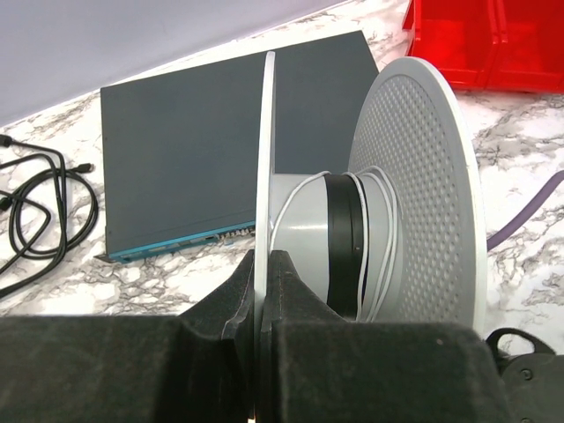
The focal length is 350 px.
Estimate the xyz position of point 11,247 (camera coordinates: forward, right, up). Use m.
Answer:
(0.519, -0.416, -0.048)

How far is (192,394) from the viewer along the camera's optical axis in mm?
44

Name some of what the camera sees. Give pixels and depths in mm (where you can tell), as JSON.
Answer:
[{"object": "thin spool disc", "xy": [265, 132]}, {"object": "hub", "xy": [300, 233], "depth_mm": 157}]

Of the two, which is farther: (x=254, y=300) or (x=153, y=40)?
(x=153, y=40)

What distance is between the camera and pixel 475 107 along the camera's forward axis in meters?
0.557

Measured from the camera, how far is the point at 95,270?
50.0cm

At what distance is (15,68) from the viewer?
53.3 centimetres

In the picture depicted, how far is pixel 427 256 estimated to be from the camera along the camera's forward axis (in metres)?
0.136

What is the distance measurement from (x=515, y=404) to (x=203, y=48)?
670mm

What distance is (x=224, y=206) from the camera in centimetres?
47.7

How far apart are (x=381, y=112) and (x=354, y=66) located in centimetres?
41.2

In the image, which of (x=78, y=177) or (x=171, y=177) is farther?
(x=78, y=177)

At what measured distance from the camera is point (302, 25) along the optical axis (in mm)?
638

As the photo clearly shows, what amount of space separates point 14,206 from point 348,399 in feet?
2.175

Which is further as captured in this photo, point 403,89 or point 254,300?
point 403,89

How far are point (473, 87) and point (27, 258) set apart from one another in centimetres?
73.5

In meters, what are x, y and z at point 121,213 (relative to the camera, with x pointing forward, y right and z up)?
(0.481, -0.229, 0.003)

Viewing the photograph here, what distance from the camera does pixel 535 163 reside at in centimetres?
51.8
